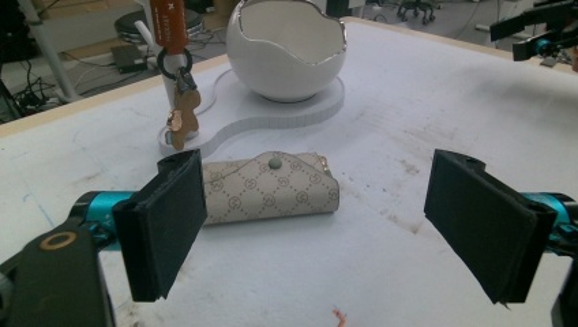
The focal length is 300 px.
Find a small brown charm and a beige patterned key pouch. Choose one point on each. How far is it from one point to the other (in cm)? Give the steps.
Small brown charm: at (179, 102), depth: about 25.0 cm
Beige patterned key pouch: at (273, 187), depth: about 21.9 cm
Offset across the image: about 10.7 cm
Depth offset = 25.0 - 21.9 = 3.1 cm
Total distance = sqrt(offset across the image^2 + depth offset^2) = sqrt(10.7^2 + 3.1^2) = 11.1 cm
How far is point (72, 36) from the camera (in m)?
1.454
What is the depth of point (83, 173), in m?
0.266
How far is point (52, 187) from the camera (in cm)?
25.1
